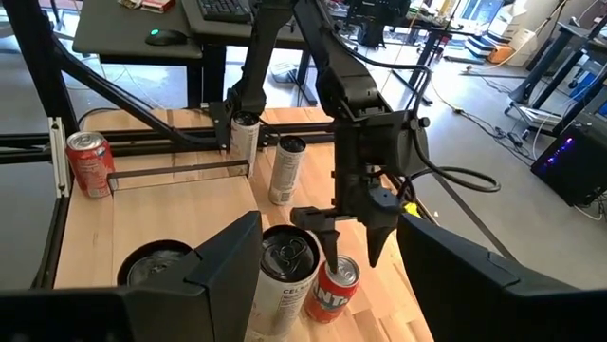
- width (the slim can seen at (291, 143)): 5.2 centimetres
- farther of the white can seen at (245, 120) and the red can seen at (334, 288): the white can
- the white can seen at (245, 120) ↔ the slim can seen at (291, 143) distance: 11.4 centimetres
